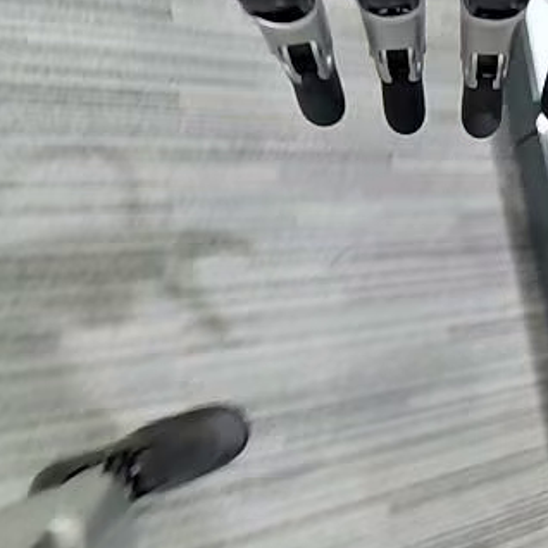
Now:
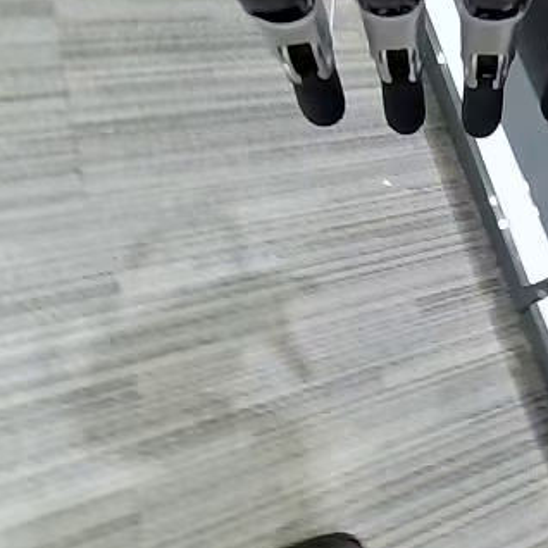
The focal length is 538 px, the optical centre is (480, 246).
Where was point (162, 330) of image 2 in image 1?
[194, 57]
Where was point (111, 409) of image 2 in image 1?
[142, 111]
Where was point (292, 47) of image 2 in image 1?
on the gripper
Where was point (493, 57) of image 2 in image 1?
on the gripper
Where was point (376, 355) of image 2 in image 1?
[382, 134]
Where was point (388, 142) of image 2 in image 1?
out of view
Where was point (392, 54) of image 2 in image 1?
on the gripper
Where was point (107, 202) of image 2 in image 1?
out of view
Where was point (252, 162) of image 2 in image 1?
out of view
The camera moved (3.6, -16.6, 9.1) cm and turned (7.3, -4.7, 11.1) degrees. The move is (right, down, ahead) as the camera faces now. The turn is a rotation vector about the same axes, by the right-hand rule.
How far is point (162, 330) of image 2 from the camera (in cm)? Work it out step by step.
Match in image 1: (194, 57)
Lens distortion: small
With the camera's turn undone = (194, 57) rotated by (-7.3, 4.7, -11.1) degrees = (233, 186)
Shift in y = 186 - 330 = -144 px
Pixels from centre = 186 - 246 = -60 px
Depth = (focal length * move down - pixels from centre * move ahead) / shift = (538 * (-16.6) - (-60) * 9.1) / (-144) = (-8930.8 - (-546)) / (-144) = -8384.8 / (-144) = 58.2 cm
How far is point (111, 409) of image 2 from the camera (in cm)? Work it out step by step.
Match in image 1: (142, 111)
Lens distortion: small
With the camera's turn undone = (142, 111) rotated by (-7.3, 4.7, -11.1) degrees = (193, 245)
Shift in y = 245 - 409 = -164 px
Pixels from centre = 245 - 246 = -1 px
Depth = (focal length * move down - pixels from centre * move ahead) / shift = (538 * (-16.6) - (-1) * 9.1) / (-164) = (-8930.8 - (-9.1)) / (-164) = -8921.7 / (-164) = 54.4 cm
